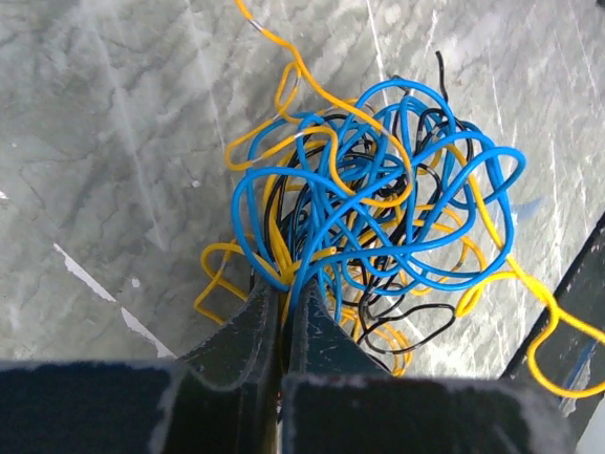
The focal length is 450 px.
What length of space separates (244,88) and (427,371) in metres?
0.16

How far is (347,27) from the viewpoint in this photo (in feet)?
0.57

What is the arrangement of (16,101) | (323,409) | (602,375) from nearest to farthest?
1. (323,409)
2. (16,101)
3. (602,375)

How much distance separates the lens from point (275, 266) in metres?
0.14

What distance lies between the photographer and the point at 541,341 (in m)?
0.28

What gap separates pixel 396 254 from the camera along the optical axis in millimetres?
128

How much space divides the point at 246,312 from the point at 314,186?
0.150 feet

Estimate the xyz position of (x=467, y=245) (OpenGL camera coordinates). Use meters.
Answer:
(0.084, -0.010, -0.228)

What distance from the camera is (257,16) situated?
153 millimetres

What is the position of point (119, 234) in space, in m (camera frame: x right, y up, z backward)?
(-0.055, -0.002, -0.136)

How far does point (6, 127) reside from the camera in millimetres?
118

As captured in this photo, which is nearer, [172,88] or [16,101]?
[16,101]

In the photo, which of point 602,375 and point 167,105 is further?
point 602,375

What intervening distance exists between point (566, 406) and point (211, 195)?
0.960ft

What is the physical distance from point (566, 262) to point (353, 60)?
0.21m

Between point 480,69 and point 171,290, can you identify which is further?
point 480,69

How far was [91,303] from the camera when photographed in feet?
0.44

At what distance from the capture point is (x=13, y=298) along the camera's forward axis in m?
0.12

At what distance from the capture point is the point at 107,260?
5.34 inches

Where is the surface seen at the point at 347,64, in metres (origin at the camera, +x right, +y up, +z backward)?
(0.018, 0.063, -0.176)

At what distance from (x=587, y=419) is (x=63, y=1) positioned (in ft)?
1.32

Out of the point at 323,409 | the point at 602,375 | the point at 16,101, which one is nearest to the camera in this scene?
the point at 323,409

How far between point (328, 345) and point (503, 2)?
0.22 metres
